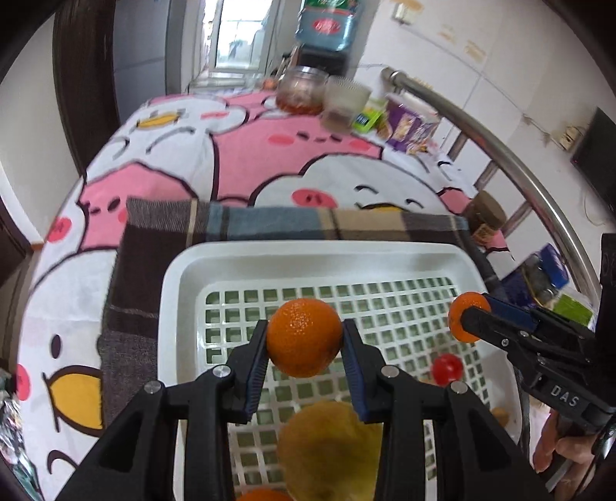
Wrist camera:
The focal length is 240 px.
the white tray at (181, 293) depth (from camera) - 15.4 centimetres
the point at (340, 327) depth (from camera) - 11.1 centimetres
the point at (360, 274) depth from viewpoint - 21.6 centimetres
the point at (420, 391) depth estimate - 6.5 centimetres
